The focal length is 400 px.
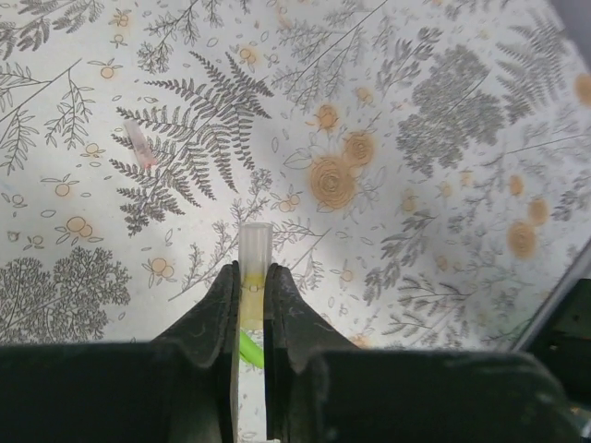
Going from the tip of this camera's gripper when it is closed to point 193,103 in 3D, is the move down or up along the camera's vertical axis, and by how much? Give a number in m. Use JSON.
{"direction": "up", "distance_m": 0.108}

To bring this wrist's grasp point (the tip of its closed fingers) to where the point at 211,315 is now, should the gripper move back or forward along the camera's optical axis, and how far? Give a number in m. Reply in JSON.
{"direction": "back", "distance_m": 0.058}

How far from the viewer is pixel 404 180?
1.192ft

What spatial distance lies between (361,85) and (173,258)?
0.22 meters

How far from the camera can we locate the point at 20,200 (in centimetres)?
23.7

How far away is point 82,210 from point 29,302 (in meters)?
0.07

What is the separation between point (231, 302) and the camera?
10.0cm

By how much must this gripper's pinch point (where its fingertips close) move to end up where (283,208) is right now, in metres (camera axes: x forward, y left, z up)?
(0.163, -0.004, 0.031)

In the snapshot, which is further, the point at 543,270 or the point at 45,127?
the point at 543,270

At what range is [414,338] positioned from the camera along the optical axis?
13.74 inches

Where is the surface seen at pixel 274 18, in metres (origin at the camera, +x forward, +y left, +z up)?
(0.328, 0.018, 0.167)

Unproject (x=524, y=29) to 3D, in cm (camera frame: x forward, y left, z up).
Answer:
(45.7, -25.1, 21.2)

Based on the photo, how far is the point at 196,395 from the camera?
4.4cm

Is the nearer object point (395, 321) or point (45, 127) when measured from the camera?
point (45, 127)

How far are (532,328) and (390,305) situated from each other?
17.3cm

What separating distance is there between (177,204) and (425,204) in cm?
22.1

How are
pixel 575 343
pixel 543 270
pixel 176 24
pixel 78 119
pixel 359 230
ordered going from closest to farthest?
pixel 78 119
pixel 176 24
pixel 359 230
pixel 575 343
pixel 543 270

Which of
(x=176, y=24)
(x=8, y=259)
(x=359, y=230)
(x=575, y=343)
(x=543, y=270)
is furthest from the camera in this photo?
(x=543, y=270)

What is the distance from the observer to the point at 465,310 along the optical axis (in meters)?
0.38

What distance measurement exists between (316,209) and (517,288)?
0.23 metres

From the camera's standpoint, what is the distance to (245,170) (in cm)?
30.2

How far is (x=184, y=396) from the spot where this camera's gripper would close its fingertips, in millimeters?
110

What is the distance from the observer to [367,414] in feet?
0.10

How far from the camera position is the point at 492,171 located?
41.1 cm

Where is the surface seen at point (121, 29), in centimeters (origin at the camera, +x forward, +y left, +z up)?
(27.5, 12.5, 13.7)

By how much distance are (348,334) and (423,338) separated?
0.247ft
